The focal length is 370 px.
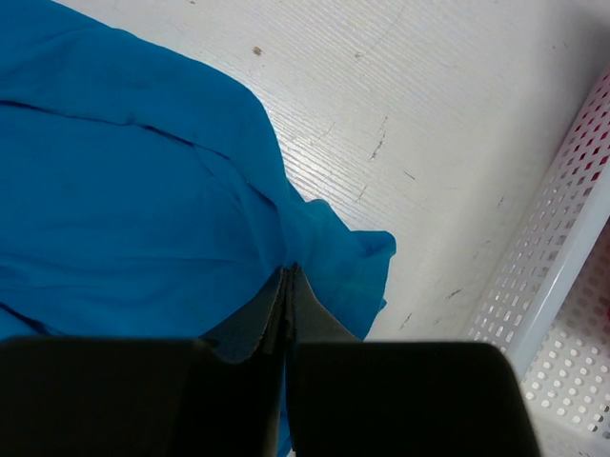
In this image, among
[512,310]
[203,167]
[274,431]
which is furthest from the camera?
[203,167]

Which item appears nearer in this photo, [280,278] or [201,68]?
[280,278]

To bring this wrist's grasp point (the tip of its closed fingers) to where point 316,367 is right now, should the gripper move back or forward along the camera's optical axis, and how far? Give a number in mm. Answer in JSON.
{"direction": "back", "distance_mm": 117}

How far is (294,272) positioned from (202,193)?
0.510 feet

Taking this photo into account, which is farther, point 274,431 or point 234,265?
point 234,265

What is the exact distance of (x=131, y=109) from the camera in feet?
0.825

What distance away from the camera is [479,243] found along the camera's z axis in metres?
0.289

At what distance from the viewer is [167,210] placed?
0.870ft

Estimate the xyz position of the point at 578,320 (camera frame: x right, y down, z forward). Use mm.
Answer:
(219, 69, 296)

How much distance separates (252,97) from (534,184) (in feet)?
0.739

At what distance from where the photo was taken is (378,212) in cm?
28.1

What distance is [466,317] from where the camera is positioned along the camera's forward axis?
0.958 ft

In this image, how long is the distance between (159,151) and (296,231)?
0.113 meters

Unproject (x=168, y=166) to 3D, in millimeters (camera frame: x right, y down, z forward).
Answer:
(-97, -48, 264)

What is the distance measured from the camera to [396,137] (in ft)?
0.916

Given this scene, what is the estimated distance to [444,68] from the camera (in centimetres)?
27.9

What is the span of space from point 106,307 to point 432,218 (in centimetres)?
24.6

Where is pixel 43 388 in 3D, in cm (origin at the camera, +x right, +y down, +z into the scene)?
(-2.2, 1.3, 3.1)

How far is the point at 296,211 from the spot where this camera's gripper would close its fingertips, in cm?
10.8

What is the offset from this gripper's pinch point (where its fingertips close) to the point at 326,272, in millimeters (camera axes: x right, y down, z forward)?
(21, 11, 119)

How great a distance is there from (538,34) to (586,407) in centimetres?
30.0

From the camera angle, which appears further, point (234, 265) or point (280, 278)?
point (234, 265)

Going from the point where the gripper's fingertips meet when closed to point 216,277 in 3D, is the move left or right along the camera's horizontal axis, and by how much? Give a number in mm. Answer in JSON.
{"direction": "left", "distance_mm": 58}

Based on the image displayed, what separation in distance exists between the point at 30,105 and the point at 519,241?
353mm

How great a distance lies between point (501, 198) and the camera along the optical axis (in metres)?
0.288

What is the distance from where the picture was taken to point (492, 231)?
0.950 feet

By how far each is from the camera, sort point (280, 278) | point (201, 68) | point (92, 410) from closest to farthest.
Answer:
point (92, 410) → point (280, 278) → point (201, 68)
